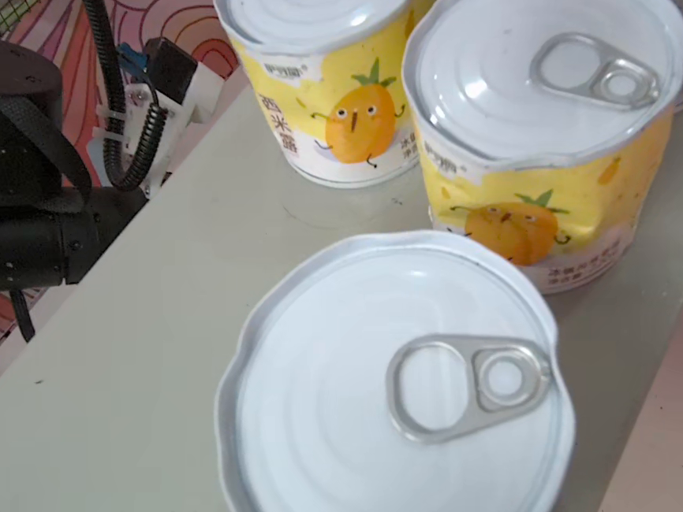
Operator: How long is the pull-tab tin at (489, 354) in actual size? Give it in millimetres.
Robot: 32
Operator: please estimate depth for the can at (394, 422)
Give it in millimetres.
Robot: 106
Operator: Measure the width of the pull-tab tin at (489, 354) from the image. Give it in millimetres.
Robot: 18
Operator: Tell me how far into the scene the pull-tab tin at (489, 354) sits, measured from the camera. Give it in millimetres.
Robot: 108
